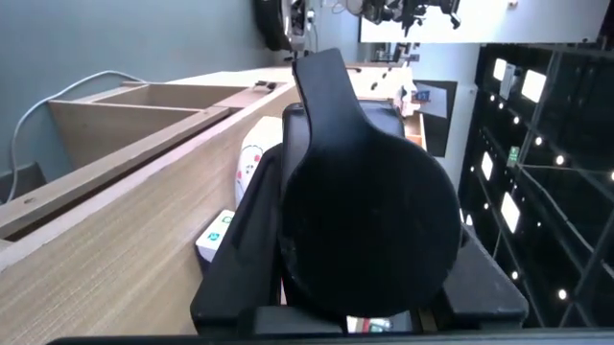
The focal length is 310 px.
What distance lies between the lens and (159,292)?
42.8cm

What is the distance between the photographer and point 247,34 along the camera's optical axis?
6.568 feet

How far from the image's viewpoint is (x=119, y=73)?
1.117 m

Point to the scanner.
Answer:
(215, 245)

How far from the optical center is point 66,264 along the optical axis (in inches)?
11.53

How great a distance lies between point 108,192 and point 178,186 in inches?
3.94

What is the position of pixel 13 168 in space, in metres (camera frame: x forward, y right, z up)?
(0.840, -0.785, 0.005)

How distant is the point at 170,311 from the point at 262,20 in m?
2.003

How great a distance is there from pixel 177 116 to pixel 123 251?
0.509 meters

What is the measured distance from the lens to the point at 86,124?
2.969ft

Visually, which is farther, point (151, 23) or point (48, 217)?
point (151, 23)

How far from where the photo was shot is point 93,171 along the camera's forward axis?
423mm

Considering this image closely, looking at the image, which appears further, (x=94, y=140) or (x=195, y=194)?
(x=94, y=140)

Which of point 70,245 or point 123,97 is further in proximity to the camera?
point 123,97

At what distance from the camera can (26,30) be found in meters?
0.832

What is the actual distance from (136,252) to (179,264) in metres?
0.098

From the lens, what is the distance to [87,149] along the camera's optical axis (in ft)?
3.092

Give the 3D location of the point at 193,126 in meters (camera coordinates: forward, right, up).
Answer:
(0.595, -0.213, 0.084)
